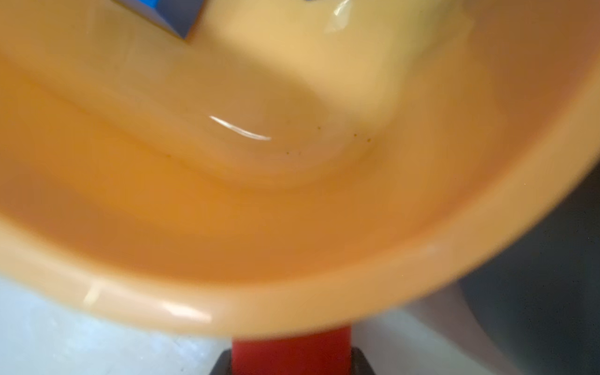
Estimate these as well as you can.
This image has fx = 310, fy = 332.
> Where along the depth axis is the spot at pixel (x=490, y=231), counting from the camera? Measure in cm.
It's about 3.2 centimetres away.
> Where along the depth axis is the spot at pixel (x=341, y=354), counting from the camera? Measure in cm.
It's about 8.3 centimetres away.
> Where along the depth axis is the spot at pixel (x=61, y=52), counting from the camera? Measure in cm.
It's about 9.2 centimetres away.
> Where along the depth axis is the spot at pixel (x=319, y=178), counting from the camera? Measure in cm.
It's about 8.8 centimetres away.
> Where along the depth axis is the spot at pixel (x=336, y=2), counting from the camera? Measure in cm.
It's about 9.2 centimetres away.
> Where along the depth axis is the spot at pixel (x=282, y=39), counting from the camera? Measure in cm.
It's about 9.3 centimetres away.
